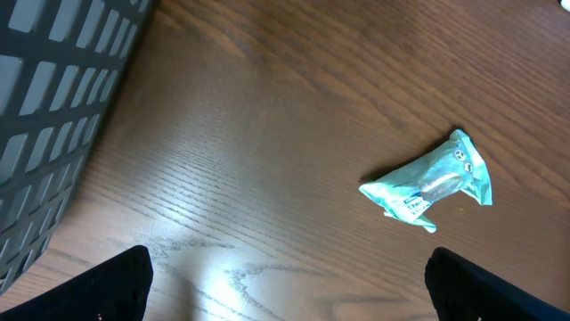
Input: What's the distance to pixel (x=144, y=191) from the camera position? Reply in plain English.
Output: 287 mm from the camera.
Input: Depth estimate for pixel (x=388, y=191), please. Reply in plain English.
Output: Pixel (x=388, y=191) sits about 287 mm away.
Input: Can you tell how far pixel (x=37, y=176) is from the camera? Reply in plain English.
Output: About 193 mm from the camera.
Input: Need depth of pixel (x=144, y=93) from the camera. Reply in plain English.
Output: I'd say 268 mm.
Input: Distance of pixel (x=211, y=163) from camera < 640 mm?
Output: Yes
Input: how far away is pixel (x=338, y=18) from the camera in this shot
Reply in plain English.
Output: It's 277 mm away.
